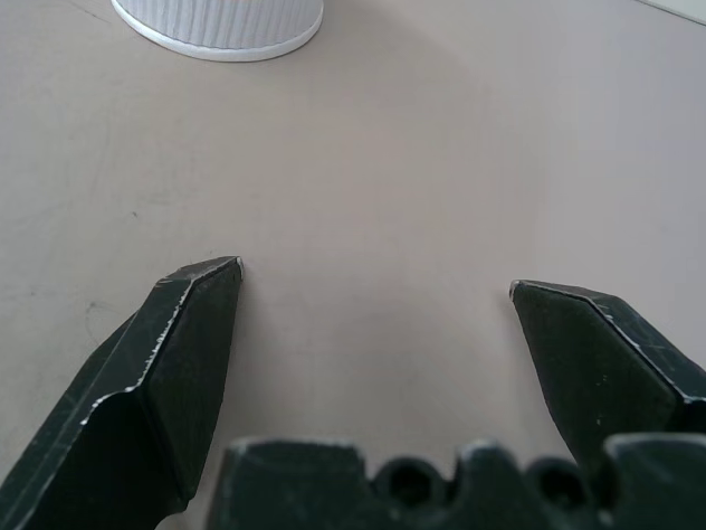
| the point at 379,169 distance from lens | 13.2 cm. |
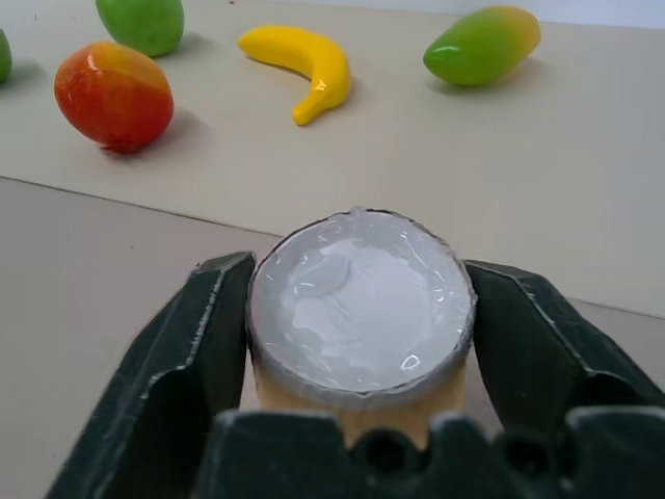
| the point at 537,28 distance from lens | 33.3 cm. |
